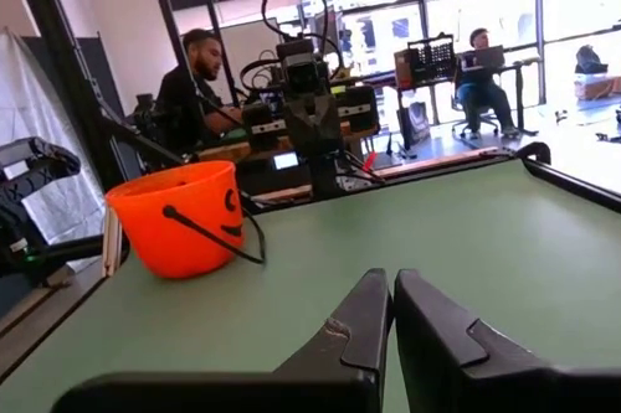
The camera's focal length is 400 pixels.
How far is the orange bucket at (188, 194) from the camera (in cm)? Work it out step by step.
Actual size ~ 14.9 cm
Opposite edges: (128, 236), (240, 208)
Apparent size = sqrt((240 - 128)**2 + (236 - 208)**2) = 115 px
Depth = focal length * actual size / apparent size = 400 * 14.9 / 115 = 51.8 cm
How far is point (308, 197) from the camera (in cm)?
80.3
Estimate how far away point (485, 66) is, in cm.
277.7
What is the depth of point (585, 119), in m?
3.997
